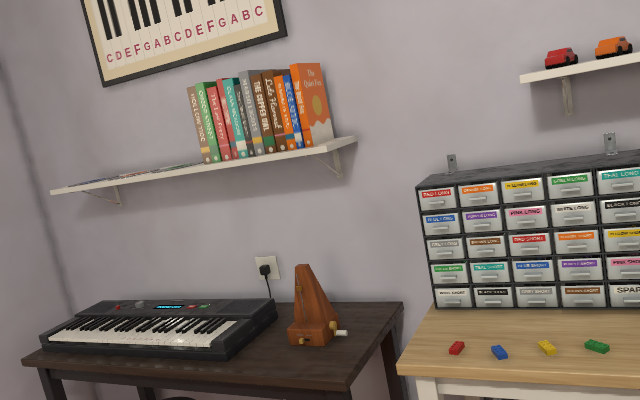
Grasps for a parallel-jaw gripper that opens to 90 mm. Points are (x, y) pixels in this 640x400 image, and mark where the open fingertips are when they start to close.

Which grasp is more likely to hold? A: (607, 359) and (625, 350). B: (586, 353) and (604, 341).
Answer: B

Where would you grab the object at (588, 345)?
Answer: [[581, 345], [610, 353]]

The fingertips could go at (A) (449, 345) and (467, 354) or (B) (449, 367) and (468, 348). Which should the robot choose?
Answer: A

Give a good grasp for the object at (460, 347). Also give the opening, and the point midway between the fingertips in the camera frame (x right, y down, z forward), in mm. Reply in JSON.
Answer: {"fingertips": [[440, 350], [472, 350]], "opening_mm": 67, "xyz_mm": [293, 324, 1132]}

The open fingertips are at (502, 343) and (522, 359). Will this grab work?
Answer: No

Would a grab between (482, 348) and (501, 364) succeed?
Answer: No

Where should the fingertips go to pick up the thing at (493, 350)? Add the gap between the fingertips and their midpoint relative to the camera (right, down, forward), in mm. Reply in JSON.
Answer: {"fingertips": [[489, 355], [509, 351]], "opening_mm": 43, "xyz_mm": [370, 317, 1085]}

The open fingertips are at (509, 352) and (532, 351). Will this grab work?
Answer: No

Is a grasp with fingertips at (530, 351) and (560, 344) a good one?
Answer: Yes

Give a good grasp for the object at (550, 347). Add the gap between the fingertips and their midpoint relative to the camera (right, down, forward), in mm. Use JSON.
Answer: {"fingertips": [[537, 351], [557, 347]], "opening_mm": 42, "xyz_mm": [460, 303, 1064]}

